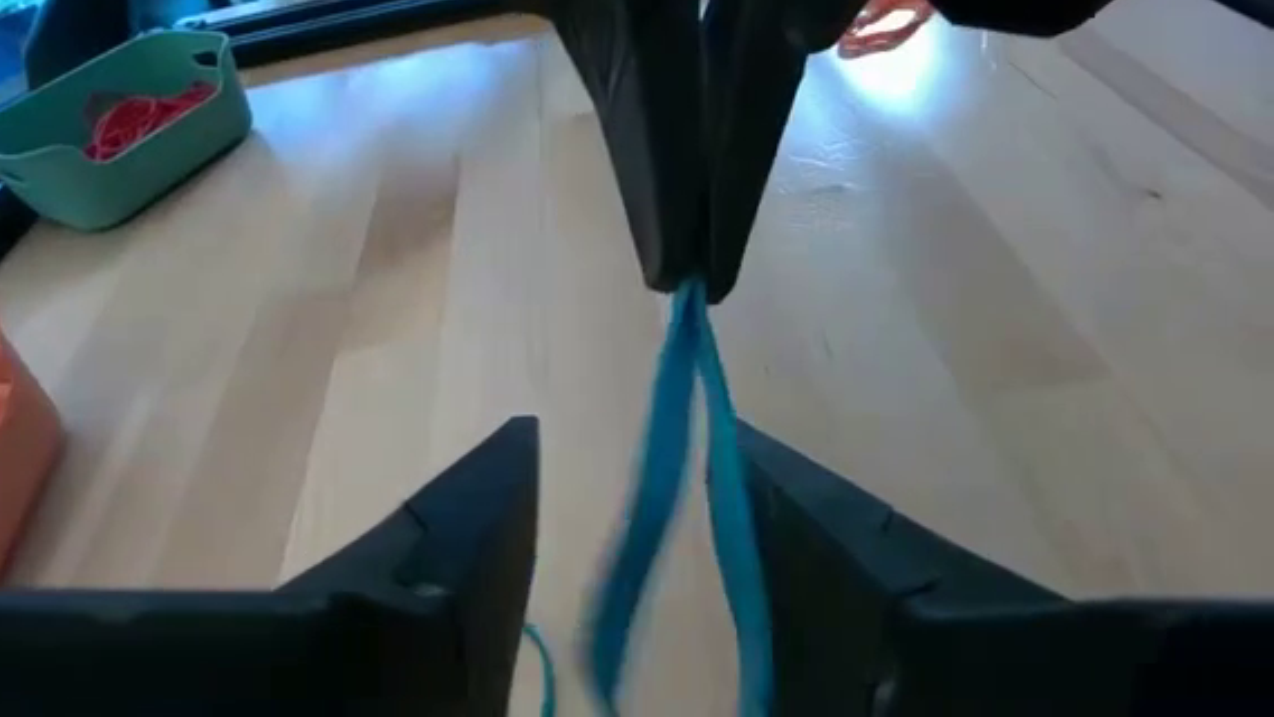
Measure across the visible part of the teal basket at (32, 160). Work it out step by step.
True size ≈ 14.5 cm
Edges: (15, 191), (236, 68)
Apparent size = √((236 − 15)² + (191 − 68)²) = 253 px
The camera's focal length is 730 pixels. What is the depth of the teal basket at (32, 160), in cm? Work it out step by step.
Depth = focal length × true size / apparent size = 730 × 14.5 / 253 = 41.8 cm
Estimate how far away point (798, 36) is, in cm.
10.3
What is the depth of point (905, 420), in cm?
23.0
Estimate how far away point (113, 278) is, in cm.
38.4
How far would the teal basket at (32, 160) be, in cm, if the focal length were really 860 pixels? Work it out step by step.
Depth = focal length × true size / apparent size = 860 × 14.5 / 253 = 49.3 cm
